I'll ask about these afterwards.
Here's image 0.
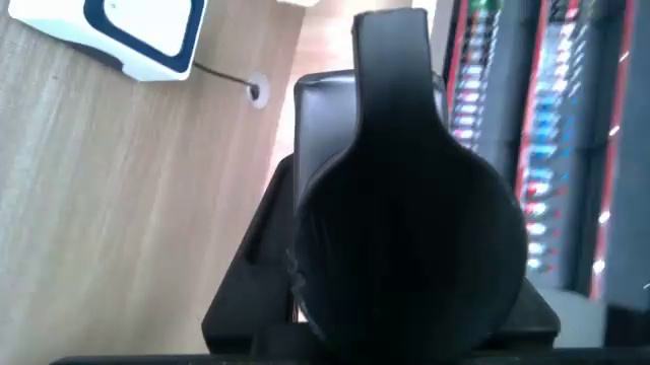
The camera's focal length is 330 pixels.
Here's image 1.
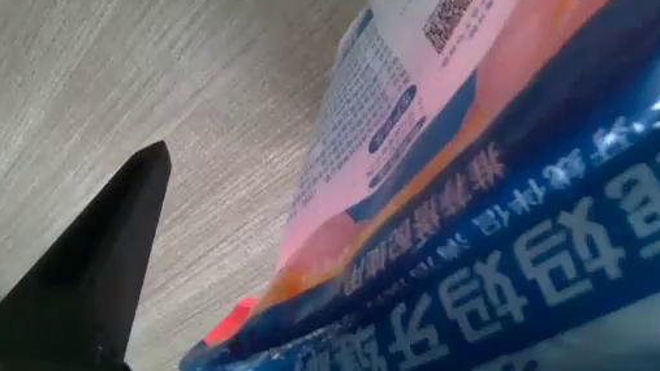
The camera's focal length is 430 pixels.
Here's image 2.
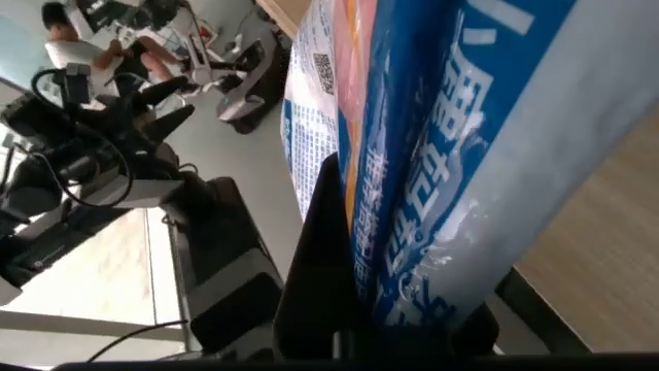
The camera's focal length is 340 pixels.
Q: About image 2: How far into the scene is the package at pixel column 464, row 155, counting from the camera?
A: Roughly 2.0 in.
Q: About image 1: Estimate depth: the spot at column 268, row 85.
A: Looks like 7.6 in.
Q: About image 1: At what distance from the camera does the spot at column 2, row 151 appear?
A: Roughly 9.5 in from the viewpoint.
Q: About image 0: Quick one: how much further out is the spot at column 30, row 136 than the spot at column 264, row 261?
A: Roughly 6.9 in.
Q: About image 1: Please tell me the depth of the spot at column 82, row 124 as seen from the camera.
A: 8.7 in or so.
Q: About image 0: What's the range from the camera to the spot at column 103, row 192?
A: 12.6 in, roughly.
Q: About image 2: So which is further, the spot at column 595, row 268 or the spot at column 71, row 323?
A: The spot at column 71, row 323, by depth.
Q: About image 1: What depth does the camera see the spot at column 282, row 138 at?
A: About 8.0 in.
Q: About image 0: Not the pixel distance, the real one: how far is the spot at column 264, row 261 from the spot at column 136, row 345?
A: Estimated: 15.8 in.
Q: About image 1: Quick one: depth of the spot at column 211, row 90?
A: The depth is 7.9 in.
